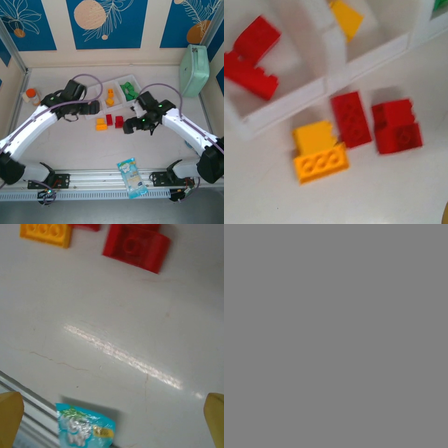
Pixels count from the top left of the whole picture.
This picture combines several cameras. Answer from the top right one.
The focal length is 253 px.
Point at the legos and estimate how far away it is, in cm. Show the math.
Position in the image: (350, 119)
Endpoints: (343, 94), (358, 145)
Size in pixels = √((358 - 343)² + (145 - 94)²) = 53 px
Actual size ≈ 6.3 cm
Distance from the camera = focal length · actual size / size in pixels = 253 · 6.3 / 53 = 30.1 cm
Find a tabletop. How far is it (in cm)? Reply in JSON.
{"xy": [235, 223], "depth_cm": 27.6}
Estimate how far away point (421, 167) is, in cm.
33.9
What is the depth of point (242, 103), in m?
0.289
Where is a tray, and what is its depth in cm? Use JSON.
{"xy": [280, 105], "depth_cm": 26.0}
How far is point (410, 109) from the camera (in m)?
0.308
